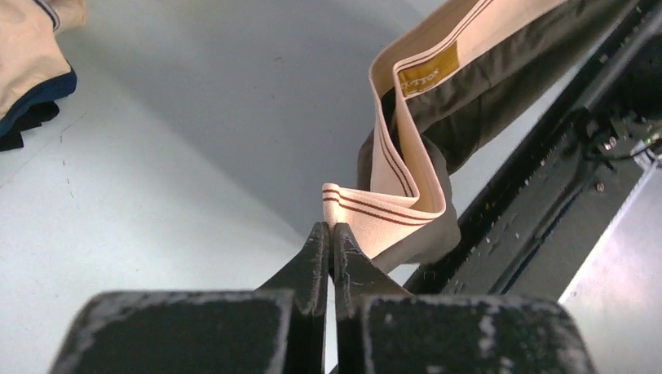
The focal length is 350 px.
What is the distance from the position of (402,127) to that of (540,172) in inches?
11.39

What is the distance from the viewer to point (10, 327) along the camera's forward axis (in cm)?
26.9

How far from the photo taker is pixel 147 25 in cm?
30.8

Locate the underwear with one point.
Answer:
(471, 96)

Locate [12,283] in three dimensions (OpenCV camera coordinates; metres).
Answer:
(-0.244, 0.074, 0.271)

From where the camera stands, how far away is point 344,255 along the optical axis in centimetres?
10.4

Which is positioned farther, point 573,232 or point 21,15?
point 573,232

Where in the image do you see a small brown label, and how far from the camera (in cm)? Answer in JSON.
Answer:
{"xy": [428, 69], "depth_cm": 19.7}

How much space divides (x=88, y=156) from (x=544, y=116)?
0.475 m

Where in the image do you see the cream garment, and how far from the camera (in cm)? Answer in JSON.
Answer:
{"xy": [22, 55], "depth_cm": 23.5}

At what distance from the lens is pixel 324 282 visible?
8.6 cm

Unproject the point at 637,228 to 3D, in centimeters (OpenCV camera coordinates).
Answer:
(38.1, 5.2, 42.5)

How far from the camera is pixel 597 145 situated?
16.16 inches

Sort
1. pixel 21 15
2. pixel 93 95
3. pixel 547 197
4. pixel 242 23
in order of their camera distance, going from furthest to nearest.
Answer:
pixel 547 197 > pixel 242 23 > pixel 93 95 > pixel 21 15

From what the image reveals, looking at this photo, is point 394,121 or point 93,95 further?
point 93,95

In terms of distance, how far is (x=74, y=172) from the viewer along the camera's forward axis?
11.27 inches

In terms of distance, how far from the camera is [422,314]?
0.033 meters

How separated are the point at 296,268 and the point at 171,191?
0.807 feet

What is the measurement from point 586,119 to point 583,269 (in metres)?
0.180

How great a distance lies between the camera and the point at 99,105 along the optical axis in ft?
0.966
